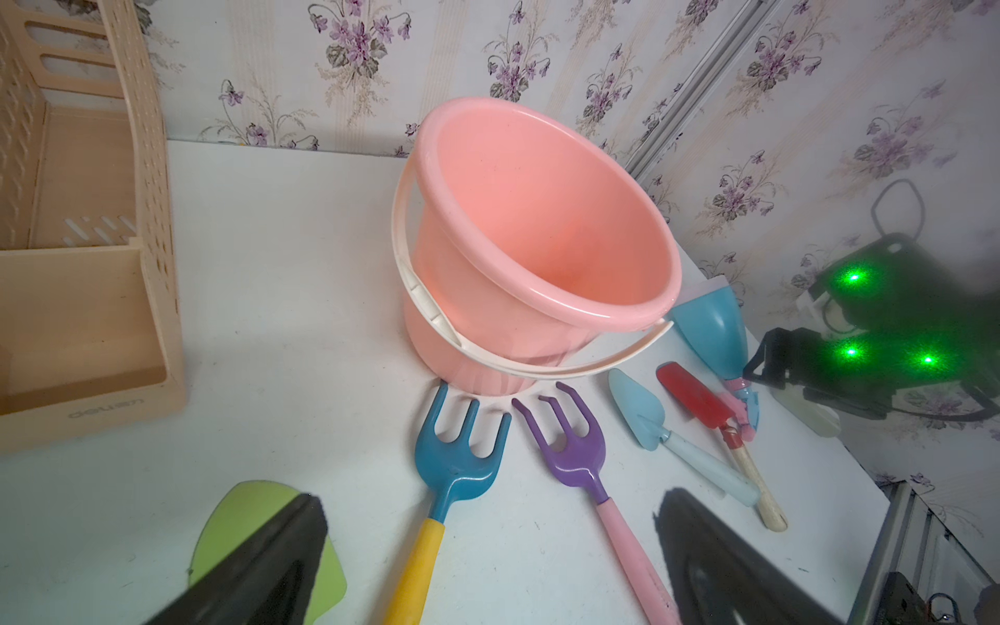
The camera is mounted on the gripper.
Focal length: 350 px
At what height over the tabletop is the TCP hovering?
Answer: 206 millimeters
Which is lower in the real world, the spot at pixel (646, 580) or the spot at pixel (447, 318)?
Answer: the spot at pixel (646, 580)
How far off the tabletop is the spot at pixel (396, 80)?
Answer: 80 millimeters
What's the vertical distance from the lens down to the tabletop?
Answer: 303 millimeters
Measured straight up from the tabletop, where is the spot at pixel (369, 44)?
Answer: 110 millimeters
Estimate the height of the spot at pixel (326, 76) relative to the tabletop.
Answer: 69 millimeters
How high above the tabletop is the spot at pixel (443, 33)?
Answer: 143 millimeters
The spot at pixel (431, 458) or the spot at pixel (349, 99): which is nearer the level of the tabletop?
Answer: the spot at pixel (431, 458)
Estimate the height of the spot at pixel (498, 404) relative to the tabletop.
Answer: 0 millimeters
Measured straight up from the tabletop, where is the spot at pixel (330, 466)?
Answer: 0 millimeters
